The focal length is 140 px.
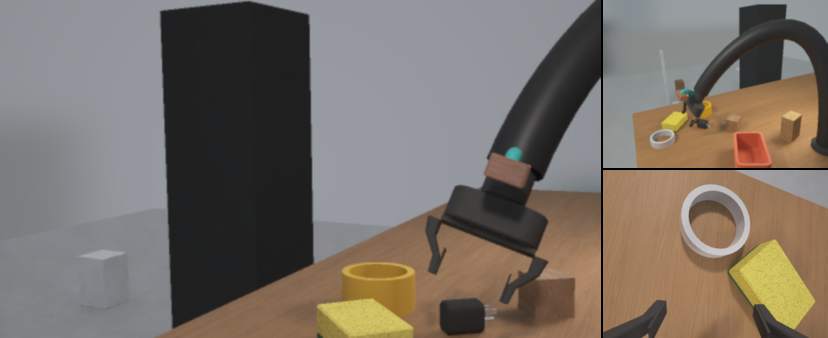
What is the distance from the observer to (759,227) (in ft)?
0.763

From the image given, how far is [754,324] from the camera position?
0.203 metres

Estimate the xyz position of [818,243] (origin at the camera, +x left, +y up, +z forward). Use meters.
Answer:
(-0.195, 0.019, 0.275)

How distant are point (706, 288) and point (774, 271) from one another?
0.090 metres

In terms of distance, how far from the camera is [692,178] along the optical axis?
0.205 metres

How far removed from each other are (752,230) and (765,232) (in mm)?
24

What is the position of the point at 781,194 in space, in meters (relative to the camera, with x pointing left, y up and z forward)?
(-0.118, 0.105, 0.260)

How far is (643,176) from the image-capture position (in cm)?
18.2

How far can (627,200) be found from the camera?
6.73 inches

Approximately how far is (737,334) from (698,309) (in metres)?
0.067

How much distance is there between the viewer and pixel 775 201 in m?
0.253

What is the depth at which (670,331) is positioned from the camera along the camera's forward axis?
0.538ft

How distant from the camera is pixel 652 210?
179 mm

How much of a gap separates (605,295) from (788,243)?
0.271m

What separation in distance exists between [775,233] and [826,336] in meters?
0.204

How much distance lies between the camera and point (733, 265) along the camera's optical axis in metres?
0.204

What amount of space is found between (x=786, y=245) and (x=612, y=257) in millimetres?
254

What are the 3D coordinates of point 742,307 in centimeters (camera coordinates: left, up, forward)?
(-3.9, -7.7, 20.1)
